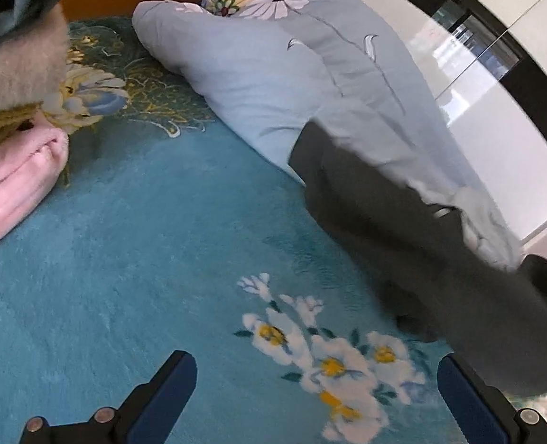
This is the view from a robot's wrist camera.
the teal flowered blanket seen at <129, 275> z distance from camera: 8.3 inches.
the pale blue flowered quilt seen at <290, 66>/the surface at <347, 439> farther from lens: The pale blue flowered quilt seen at <290, 66>.
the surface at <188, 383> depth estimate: 3.7 inches.
